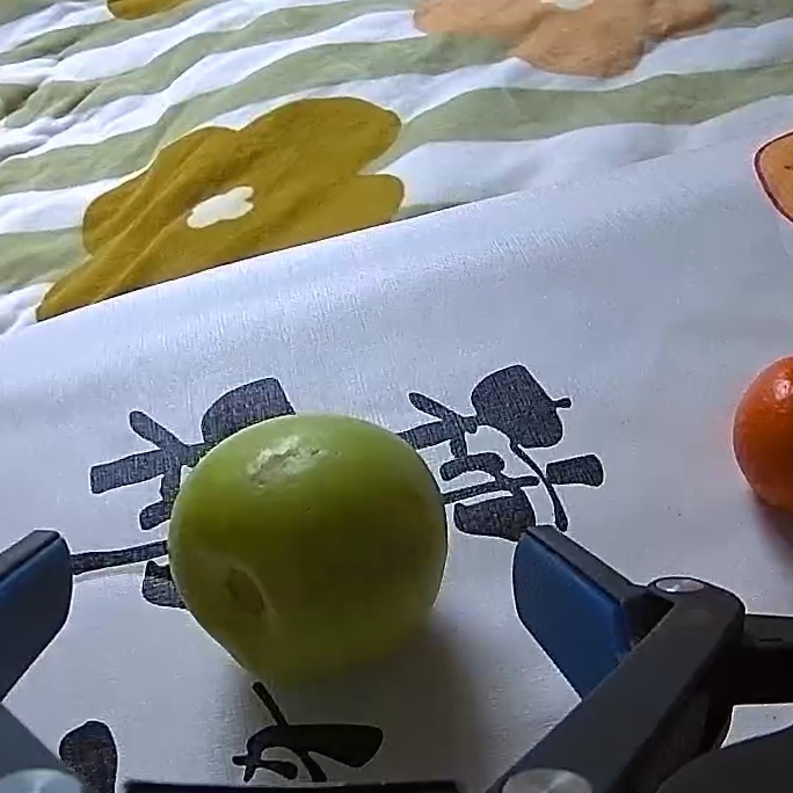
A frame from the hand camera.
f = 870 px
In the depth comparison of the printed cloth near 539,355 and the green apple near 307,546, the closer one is the green apple.
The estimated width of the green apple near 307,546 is 5.3 cm.
